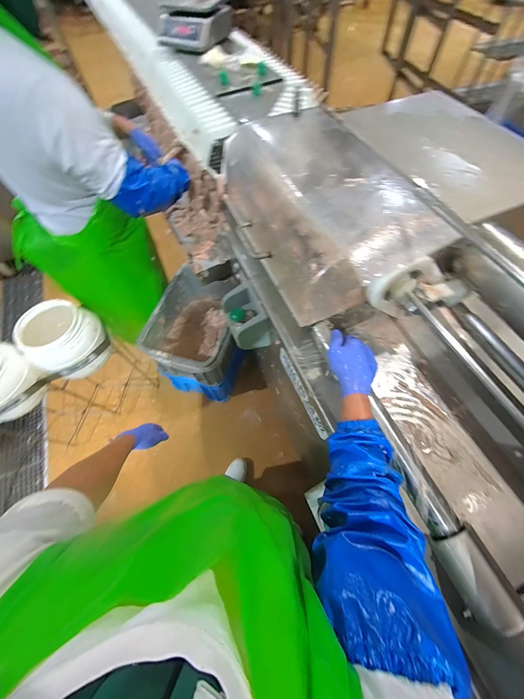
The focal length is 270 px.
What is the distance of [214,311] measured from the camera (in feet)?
4.779

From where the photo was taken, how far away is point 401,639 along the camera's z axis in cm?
22.0

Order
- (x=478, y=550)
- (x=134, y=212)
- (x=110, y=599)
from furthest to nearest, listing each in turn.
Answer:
(x=134, y=212) → (x=478, y=550) → (x=110, y=599)

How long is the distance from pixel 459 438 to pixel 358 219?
0.491 m

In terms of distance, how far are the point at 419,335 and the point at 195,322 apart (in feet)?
3.494

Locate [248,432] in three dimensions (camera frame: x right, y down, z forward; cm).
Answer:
(-7.4, 47.3, 150.7)

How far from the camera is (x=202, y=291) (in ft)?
4.951

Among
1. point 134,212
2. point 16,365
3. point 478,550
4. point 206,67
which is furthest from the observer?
point 206,67

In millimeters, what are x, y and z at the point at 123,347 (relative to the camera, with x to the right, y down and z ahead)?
(-879, -14, 1680)

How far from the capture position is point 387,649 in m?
0.214

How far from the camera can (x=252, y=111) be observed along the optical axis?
91.2 cm

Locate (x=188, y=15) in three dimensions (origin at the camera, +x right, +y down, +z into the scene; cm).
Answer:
(-32.0, -145.6, 115.7)

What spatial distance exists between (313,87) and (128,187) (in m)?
0.897

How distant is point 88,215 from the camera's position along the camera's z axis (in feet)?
2.791

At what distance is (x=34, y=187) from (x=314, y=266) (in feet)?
3.041

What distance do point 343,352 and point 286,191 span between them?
0.338 metres

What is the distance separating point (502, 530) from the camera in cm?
51.5

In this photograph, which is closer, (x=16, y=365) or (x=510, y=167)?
(x=510, y=167)

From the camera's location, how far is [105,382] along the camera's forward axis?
163.6 centimetres

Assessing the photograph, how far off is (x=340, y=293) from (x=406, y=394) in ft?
0.903

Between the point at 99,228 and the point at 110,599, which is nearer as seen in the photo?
the point at 110,599

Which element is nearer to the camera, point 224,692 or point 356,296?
point 224,692

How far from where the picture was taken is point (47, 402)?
1.565 m
